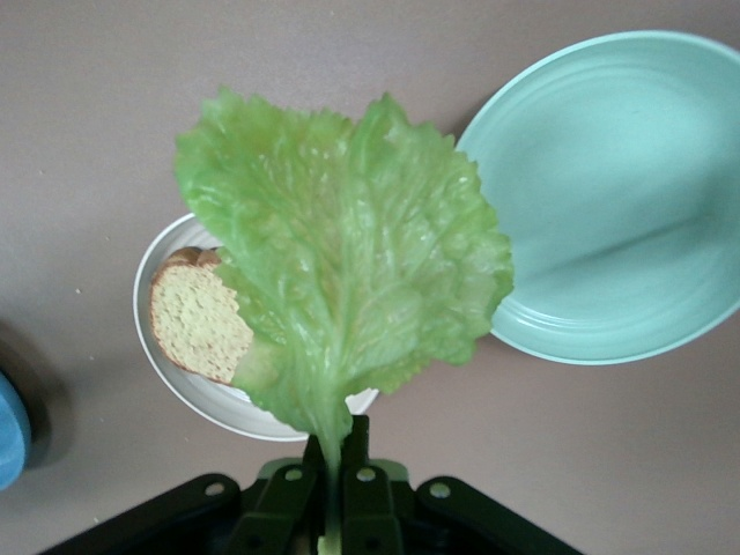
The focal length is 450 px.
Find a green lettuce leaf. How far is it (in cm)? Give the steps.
Position in the image: (365, 254)
Opposite edges: (225, 281), (491, 208)
Span in the image = √((491 − 225)² + (281 − 208)²) = 276 px
True span ≈ 8.8 cm
Distance = focal length × true span ÷ span in the image = 450 × 8.8 ÷ 276 = 14.3 cm
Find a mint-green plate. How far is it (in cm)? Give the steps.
Position in the image: (605, 150)
Opposite edges: (599, 37), (599, 363)
Span in the image = 363 − 37 = 326 px
True span ≈ 19.8 cm
Distance = focal length × true span ÷ span in the image = 450 × 19.8 ÷ 326 = 27.3 cm
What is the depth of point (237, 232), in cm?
13.0
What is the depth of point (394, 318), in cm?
13.2
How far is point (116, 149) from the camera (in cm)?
32.3
